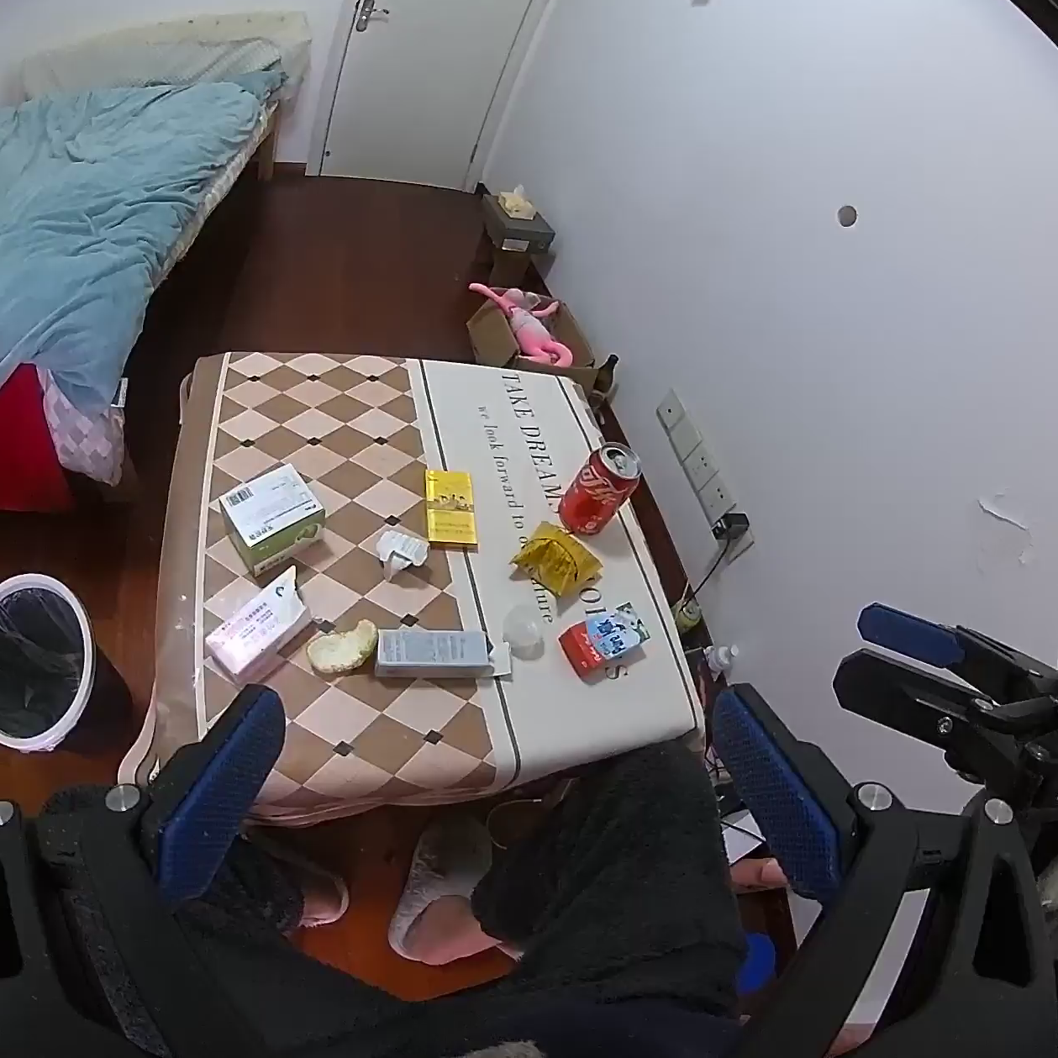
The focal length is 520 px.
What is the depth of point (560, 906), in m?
0.40
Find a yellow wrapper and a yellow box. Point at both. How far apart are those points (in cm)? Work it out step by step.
Yellow wrapper: at (552, 555), depth: about 56.1 cm
Yellow box: at (450, 498), depth: about 59.4 cm
Gap across the image: about 13.1 cm
Depth gap = 59.4 - 56.1 = 3.3 cm
Distance = sqrt(gap across the image^2 + depth gap^2) = sqrt(13.1^2 + 3.3^2) = 13.5 cm
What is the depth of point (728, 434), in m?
1.03
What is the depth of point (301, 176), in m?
2.03
